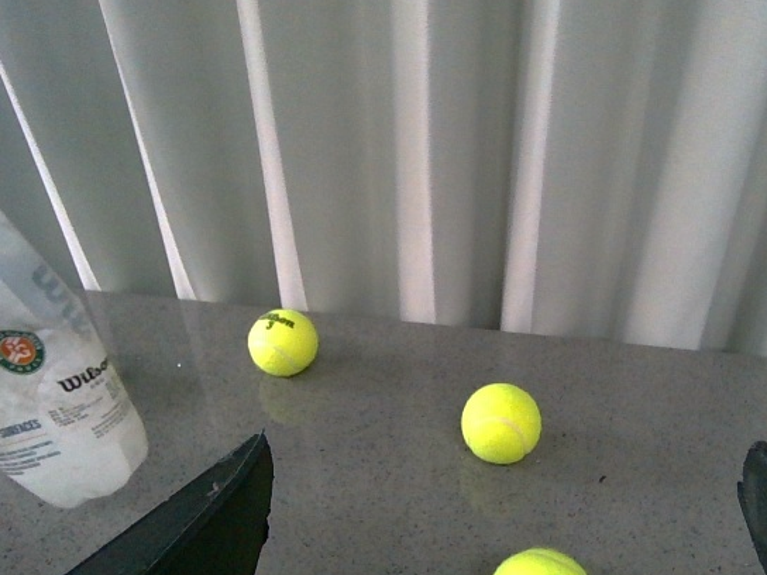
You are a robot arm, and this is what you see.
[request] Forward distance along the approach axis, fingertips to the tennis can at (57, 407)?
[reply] About 18.0 centimetres.
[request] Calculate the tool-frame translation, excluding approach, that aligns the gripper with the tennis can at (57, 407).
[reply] Shift 23.8 centimetres to the left and 13.2 centimetres down.
